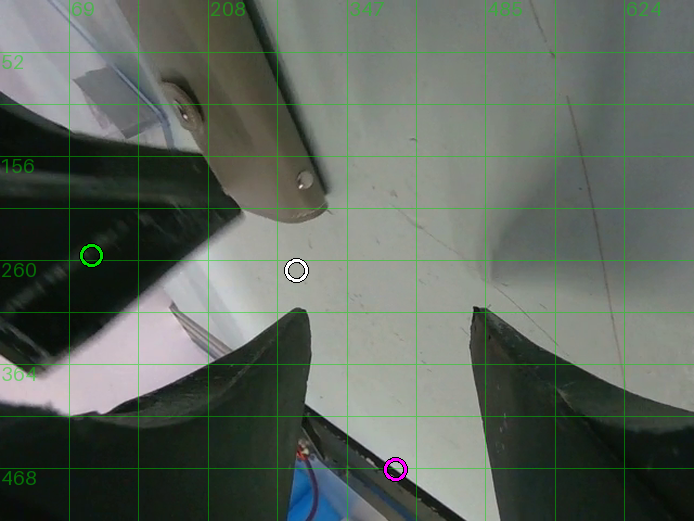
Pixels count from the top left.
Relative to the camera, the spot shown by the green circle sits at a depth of 6.5 inches.
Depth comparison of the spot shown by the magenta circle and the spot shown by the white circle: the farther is the spot shown by the magenta circle.
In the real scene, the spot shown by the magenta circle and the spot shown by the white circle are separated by 7.7 inches, point to point.
